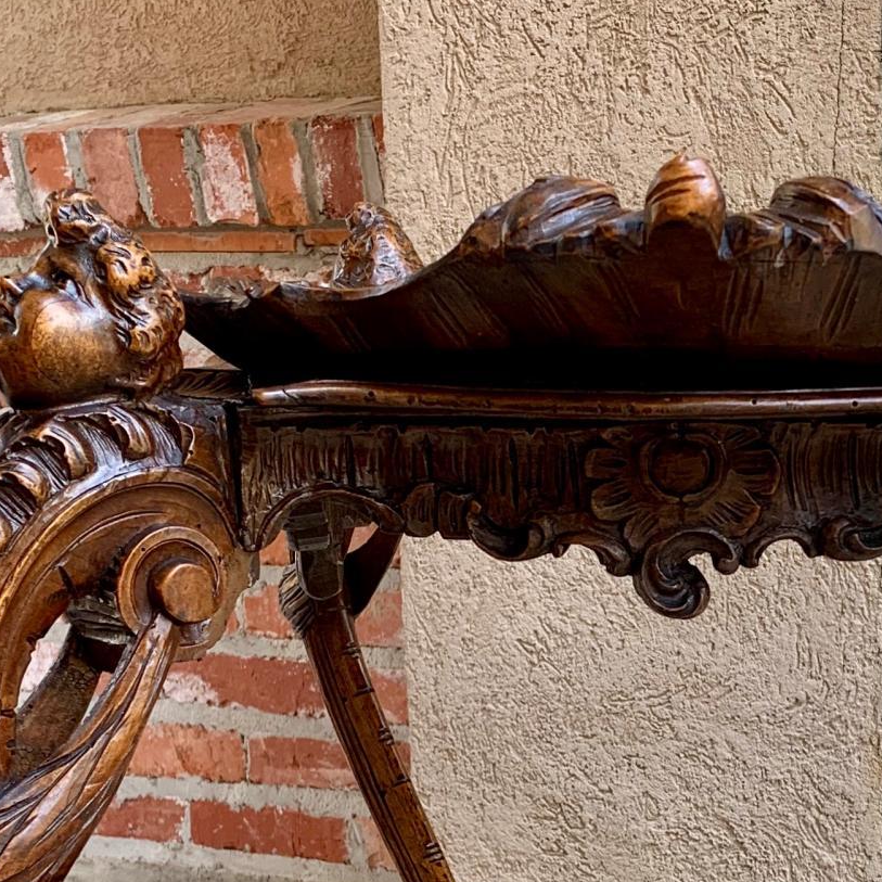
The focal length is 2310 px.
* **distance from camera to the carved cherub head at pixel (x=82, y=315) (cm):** 98.6
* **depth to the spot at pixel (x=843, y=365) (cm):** 101.9
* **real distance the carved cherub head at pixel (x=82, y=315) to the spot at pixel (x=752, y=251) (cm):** 29.2
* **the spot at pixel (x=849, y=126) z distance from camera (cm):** 159.0
